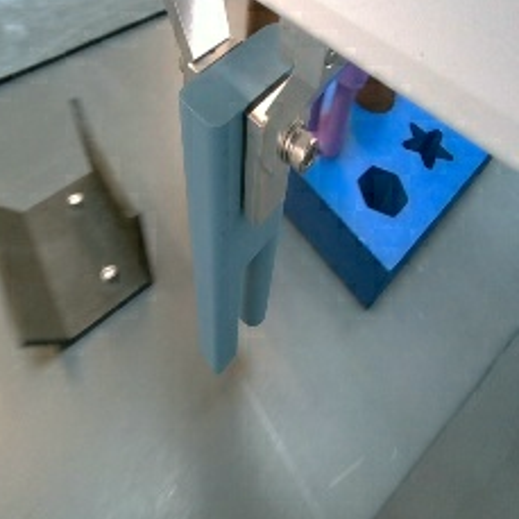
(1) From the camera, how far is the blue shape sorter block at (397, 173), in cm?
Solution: 31.3 centimeters.
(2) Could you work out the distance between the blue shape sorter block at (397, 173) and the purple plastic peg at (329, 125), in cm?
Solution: 7.2 centimeters.
